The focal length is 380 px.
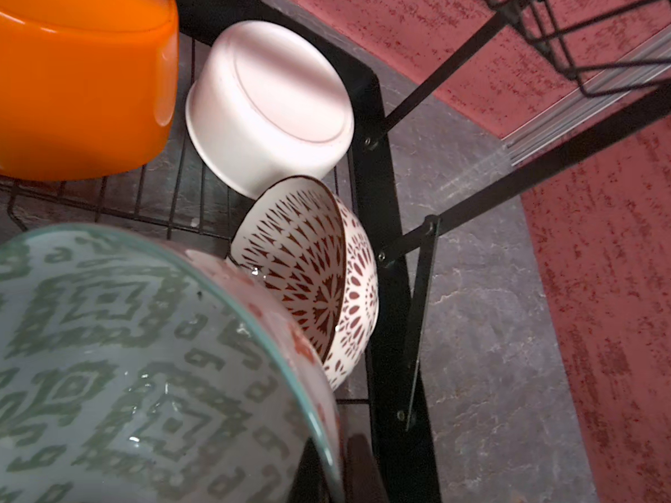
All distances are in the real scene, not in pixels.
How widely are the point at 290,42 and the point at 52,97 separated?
149 mm

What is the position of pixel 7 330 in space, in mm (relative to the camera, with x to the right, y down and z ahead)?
(-93, 21, 105)

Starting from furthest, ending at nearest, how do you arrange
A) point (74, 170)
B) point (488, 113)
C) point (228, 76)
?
point (488, 113) > point (228, 76) > point (74, 170)

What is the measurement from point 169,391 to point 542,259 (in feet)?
1.925

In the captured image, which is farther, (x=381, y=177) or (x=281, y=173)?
(x=381, y=177)

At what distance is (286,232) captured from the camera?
22.2 cm

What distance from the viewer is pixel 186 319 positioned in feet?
0.424

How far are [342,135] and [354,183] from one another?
7.4 centimetres

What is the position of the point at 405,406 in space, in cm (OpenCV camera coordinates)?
(4.0, 8.4, 22.2)

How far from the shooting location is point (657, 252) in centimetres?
46.7

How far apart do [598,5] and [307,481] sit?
589 mm

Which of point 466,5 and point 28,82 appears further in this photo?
point 466,5

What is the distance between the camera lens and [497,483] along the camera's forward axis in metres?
0.329

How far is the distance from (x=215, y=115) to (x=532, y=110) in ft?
1.818

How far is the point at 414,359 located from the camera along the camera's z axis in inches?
8.74

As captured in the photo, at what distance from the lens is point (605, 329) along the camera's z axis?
496mm

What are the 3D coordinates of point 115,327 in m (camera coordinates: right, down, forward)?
(-0.074, 0.024, 0.126)

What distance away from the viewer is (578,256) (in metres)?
0.542

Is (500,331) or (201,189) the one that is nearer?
(201,189)

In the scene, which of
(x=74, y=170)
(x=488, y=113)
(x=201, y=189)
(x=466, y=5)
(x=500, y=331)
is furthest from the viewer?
(x=488, y=113)

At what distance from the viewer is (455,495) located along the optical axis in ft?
0.975

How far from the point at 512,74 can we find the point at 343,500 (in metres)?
0.597

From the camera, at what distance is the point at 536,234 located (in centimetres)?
60.4
